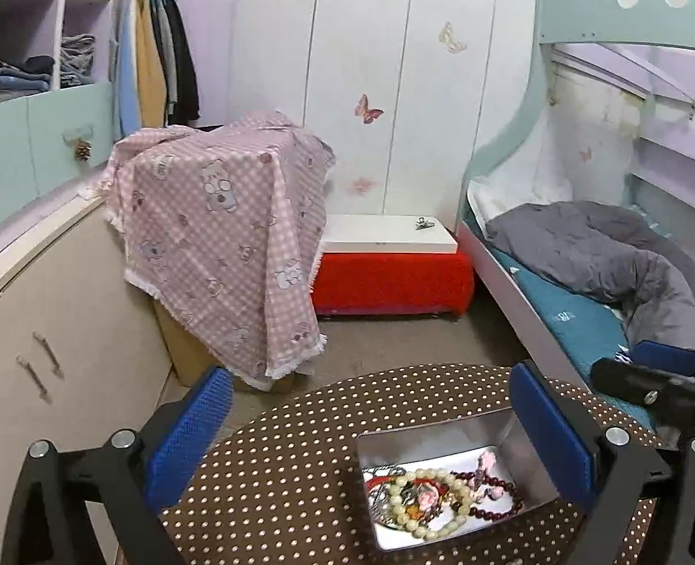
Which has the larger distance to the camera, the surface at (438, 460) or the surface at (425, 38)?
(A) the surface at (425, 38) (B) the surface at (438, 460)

(A)

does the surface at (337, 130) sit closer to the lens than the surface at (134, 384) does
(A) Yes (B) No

(B)

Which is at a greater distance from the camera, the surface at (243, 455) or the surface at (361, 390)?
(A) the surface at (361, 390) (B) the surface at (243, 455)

(A)

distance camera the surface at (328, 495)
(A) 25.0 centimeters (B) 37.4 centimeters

(A)

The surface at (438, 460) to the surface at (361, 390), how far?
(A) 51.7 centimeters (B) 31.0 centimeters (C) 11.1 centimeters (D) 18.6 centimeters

(C)

